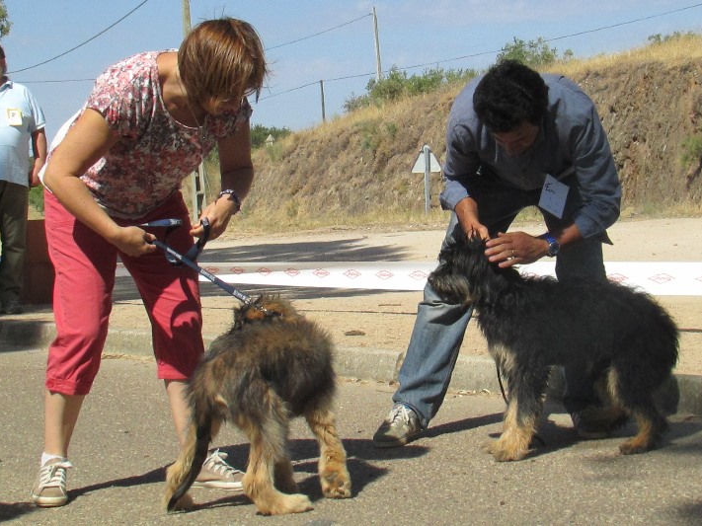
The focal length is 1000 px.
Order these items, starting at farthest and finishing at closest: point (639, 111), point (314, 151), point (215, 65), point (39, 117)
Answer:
point (314, 151)
point (639, 111)
point (39, 117)
point (215, 65)

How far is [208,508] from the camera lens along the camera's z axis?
14.4ft

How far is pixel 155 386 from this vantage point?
7.16 metres

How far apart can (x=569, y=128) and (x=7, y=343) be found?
6.37 metres

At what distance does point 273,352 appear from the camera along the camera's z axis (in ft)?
13.5

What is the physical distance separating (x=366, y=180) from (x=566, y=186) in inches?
1346

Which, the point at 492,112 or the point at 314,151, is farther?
the point at 314,151

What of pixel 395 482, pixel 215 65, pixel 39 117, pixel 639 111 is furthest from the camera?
pixel 639 111

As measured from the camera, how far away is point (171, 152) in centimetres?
433

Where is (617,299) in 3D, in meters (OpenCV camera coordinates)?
(1.29, 0.18, 4.85)

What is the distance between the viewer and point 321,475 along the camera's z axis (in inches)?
172

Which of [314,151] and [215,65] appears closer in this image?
[215,65]

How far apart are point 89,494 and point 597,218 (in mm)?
2759

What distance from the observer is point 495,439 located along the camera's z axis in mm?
5203

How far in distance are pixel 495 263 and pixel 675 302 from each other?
511 centimetres

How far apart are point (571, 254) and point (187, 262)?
2047 mm

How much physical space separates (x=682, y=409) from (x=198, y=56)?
11.3 feet

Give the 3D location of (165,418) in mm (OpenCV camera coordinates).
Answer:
(-1138, 956, 6157)

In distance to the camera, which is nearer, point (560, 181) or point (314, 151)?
point (560, 181)

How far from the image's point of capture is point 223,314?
9795mm

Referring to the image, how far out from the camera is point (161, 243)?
4396 millimetres

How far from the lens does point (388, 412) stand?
6142 mm

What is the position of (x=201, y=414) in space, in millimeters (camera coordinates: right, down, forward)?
(-613, 625, 4128)
